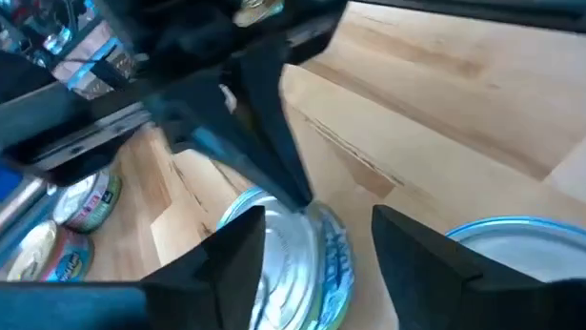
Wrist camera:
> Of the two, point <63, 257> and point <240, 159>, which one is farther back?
Of point <63, 257> and point <240, 159>, the camera is farther from point <63, 257>.
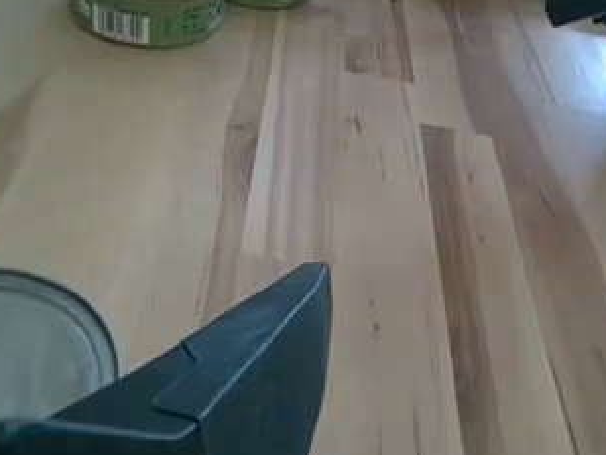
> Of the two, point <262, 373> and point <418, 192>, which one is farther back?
Of point <262, 373> and point <418, 192>, the camera is farther from point <418, 192>.
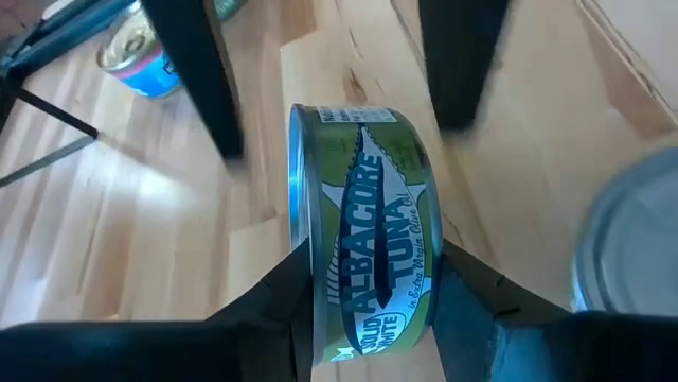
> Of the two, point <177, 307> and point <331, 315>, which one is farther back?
Of point <177, 307> and point <331, 315>, the camera is farther from point <177, 307>.
